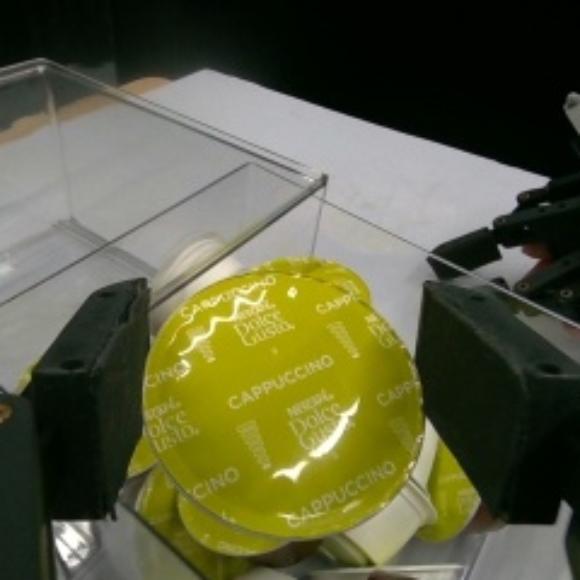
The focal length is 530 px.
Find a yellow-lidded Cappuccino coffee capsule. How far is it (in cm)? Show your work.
Location: (281, 404)
Edges: (208, 286), (354, 525)
Size in the image = sqrt((354 - 208)^2 + (525 - 286)^2) = 280 px
Actual size: about 4.5 cm
Depth = focal length * actual size / size in the image = 530 * 4.5 / 280 = 8.5 cm
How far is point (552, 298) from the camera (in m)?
0.275
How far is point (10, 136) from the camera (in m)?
0.300
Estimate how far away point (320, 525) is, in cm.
7.4
